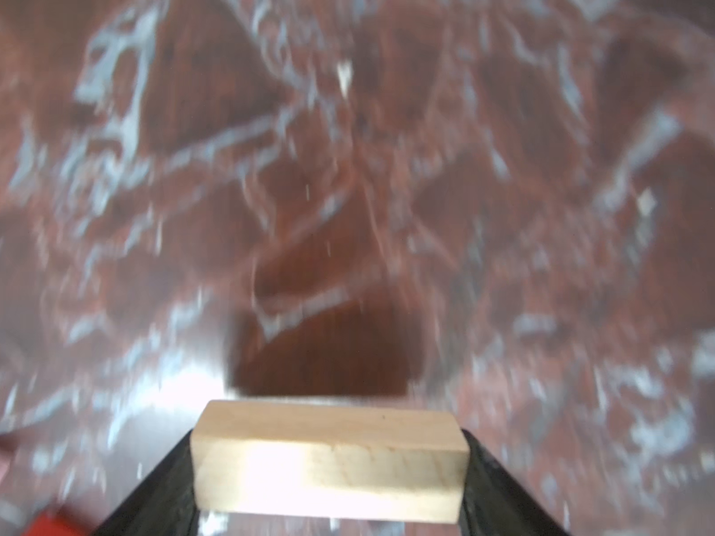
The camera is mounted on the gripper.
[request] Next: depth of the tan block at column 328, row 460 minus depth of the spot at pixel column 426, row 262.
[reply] -0.8 inches
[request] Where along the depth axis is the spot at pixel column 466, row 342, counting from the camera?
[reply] 4.5 inches
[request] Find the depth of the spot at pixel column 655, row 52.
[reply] 3.8 inches
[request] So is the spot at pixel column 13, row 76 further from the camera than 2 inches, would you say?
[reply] Yes
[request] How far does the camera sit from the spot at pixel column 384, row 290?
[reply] 4.1 inches
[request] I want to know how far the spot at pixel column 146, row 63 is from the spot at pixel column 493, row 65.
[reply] 3.8 inches
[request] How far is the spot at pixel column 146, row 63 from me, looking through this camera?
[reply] 3.0 inches
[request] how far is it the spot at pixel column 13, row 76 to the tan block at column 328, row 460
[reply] 5.1 inches
